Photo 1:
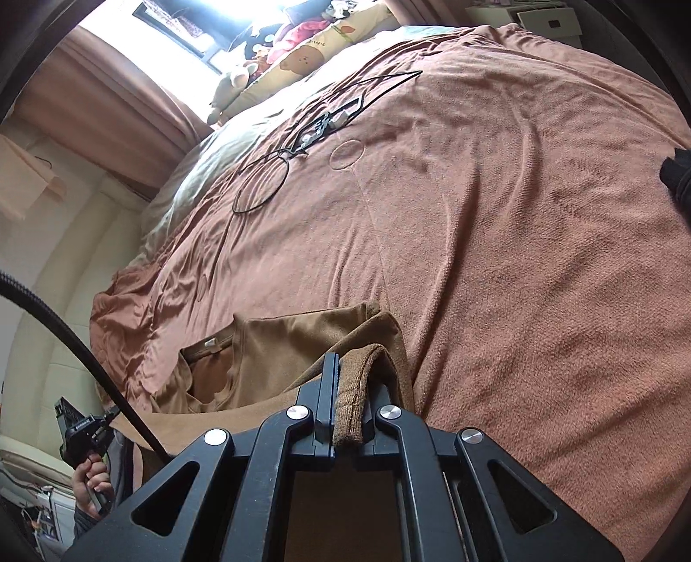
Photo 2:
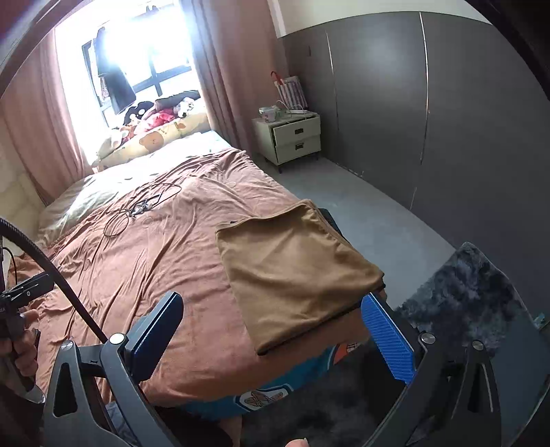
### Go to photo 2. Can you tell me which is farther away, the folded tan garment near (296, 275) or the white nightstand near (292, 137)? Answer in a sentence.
It would be the white nightstand.

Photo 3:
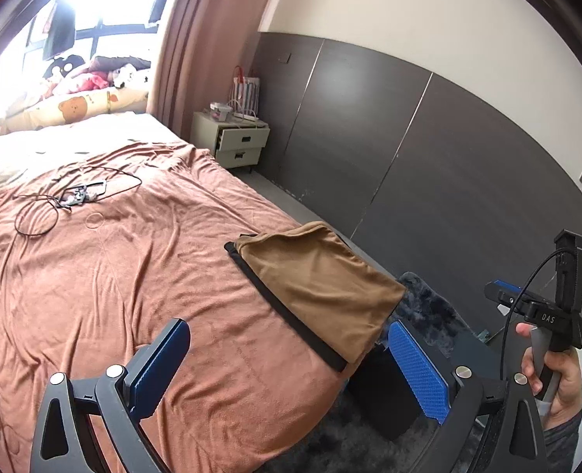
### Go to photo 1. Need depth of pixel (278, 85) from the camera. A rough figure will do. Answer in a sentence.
That's 103 centimeters.

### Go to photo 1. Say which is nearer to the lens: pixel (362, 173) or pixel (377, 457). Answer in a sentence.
That would be pixel (377, 457).

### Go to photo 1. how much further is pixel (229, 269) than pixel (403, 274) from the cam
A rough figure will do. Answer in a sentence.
My estimate is 20 centimeters.

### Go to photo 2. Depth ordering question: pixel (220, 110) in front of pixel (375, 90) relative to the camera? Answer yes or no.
No

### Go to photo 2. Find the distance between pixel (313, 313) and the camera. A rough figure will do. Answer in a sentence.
The depth is 34 centimeters.

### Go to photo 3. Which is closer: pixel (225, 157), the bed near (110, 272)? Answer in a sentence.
It's the bed near (110, 272).

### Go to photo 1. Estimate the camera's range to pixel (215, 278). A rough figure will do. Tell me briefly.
Roughly 41 centimeters from the viewpoint.

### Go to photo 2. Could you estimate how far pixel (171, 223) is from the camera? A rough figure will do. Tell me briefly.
About 69 centimeters.

